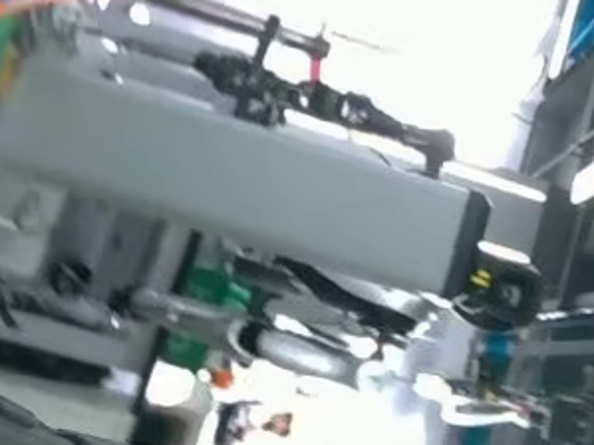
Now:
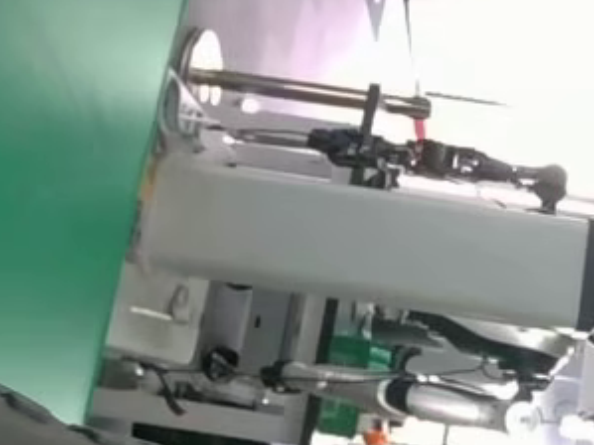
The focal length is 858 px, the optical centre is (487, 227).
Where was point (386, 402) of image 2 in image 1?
[237, 343]
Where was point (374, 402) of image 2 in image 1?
[224, 342]
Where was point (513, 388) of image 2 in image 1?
[370, 344]
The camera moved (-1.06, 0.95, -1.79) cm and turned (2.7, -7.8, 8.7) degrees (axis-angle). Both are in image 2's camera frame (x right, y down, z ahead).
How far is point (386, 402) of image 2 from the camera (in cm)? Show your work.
Match in image 1: (237, 343)
Lens distortion: small
Corrected for the turn = (237, 343) rotated by (-2.7, 7.8, -8.7) degrees = (380, 408)
Disparity in x = 380 - 386 = -6 px, too small to triangulate
Depth ≈ 178.6 cm
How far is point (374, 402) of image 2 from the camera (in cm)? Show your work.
Match in image 1: (224, 342)
Lens distortion: small
Corrected for the turn = (224, 342) rotated by (-2.7, 7.8, -8.7) degrees = (368, 408)
Disparity in x = 368 - 374 = -6 px, too small to triangulate
Depth ≈ 181.8 cm
